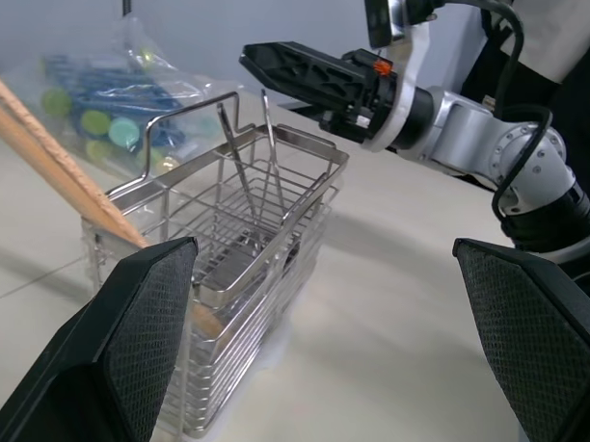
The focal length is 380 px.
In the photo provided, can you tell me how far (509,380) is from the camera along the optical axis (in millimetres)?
77

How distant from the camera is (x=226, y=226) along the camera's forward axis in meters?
0.33

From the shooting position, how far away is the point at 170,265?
8.3 centimetres

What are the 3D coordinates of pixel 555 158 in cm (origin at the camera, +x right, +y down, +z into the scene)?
(18.3, -4.4, 26.5)

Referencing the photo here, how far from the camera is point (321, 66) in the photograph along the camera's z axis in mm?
225

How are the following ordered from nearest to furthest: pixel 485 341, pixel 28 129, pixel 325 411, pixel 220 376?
pixel 485 341, pixel 28 129, pixel 220 376, pixel 325 411

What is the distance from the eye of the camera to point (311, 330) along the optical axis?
1.082 ft

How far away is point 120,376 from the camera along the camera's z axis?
60mm

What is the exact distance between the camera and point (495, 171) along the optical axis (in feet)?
0.89

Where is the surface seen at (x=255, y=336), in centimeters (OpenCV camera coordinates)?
(-2.7, 7.9, 25.8)

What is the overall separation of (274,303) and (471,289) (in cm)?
19.1

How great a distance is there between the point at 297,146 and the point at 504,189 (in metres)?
0.16

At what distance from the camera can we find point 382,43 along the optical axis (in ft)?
0.82

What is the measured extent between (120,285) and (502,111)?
0.30m

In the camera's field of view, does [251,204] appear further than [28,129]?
Yes

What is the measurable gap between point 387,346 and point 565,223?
0.17 m

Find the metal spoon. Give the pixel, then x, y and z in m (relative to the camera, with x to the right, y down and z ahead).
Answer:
(243,180), at (-0.043, -0.033, 0.315)

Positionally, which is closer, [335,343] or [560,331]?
[560,331]
